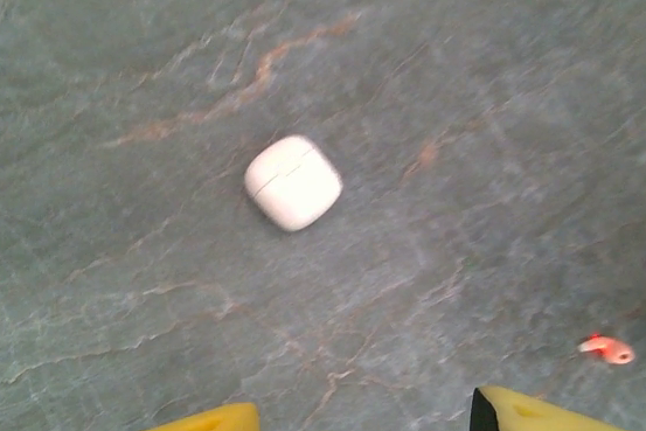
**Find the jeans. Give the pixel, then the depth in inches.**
can't see any jeans

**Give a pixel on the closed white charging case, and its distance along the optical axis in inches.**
(294, 183), 9 inches

